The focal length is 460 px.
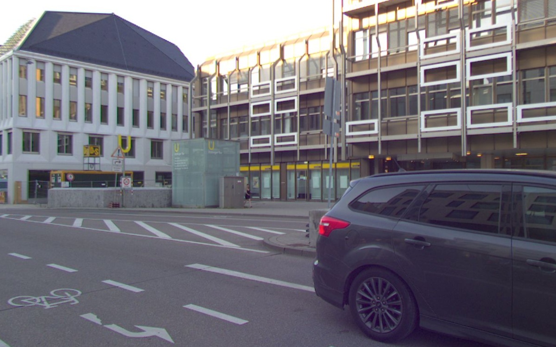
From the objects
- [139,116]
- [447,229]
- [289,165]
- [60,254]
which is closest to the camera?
[447,229]

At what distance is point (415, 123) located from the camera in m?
26.8

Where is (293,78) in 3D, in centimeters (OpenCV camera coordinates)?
(120, -697, 3464)

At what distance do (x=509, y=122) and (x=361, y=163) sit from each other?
438 inches

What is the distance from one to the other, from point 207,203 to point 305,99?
40.0ft

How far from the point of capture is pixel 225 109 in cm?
4109

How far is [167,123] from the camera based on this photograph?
52.5m

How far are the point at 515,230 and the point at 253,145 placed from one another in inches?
1359

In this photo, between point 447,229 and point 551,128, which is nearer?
point 447,229

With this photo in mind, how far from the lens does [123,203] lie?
2769cm

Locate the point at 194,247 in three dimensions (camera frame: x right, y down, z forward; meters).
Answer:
(-1.73, 1.49, 9.67)

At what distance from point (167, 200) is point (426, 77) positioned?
17611mm

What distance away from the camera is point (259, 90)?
44001 millimetres

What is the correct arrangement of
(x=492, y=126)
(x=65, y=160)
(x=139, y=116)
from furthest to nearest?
(x=139, y=116), (x=65, y=160), (x=492, y=126)

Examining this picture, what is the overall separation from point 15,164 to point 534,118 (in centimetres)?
4045

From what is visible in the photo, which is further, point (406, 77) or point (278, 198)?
point (278, 198)

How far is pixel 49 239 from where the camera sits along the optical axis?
38.3 feet

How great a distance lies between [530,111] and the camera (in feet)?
74.8

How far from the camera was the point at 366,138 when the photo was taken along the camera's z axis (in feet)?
94.5

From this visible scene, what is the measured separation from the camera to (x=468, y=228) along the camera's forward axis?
3363mm

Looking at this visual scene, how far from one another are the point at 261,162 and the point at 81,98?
20286 mm

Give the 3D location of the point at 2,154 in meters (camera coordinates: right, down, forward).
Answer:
(-25.04, -1.64, 43.07)

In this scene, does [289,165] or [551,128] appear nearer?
[551,128]
